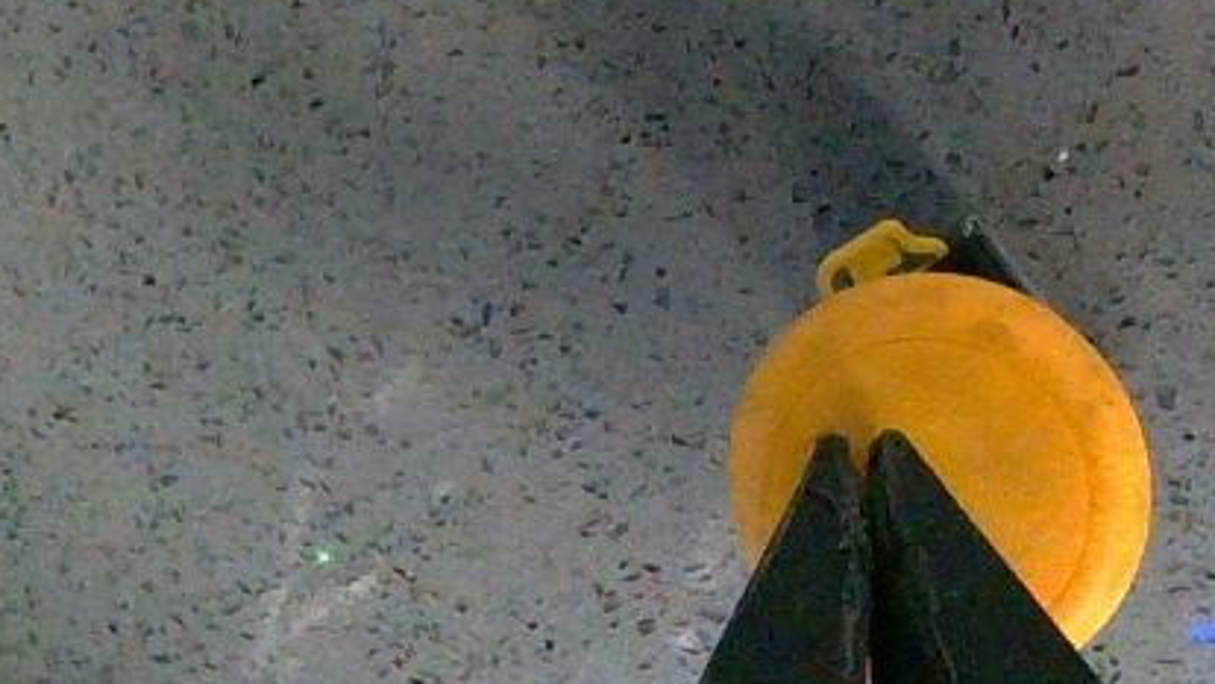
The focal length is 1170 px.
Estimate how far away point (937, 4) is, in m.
0.167
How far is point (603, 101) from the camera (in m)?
0.178
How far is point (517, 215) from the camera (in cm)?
18.2
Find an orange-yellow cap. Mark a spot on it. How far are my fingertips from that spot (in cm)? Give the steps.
Where the fingertips would meet: at (861, 470), depth ≈ 10.0 cm
Orange-yellow cap: at (990, 415), depth ≈ 9.6 cm
Forward = object depth − fingertip depth = 9.6 − 10.0 = -0.4 cm
Right of the fingertips ≈ 1.0 cm
Down from the fingertips ≈ -0.5 cm
Straight-line distance = √(forward² + right² + down²) = √((-0.4)² + 1.0² + (-0.5)²) = 1.2 cm
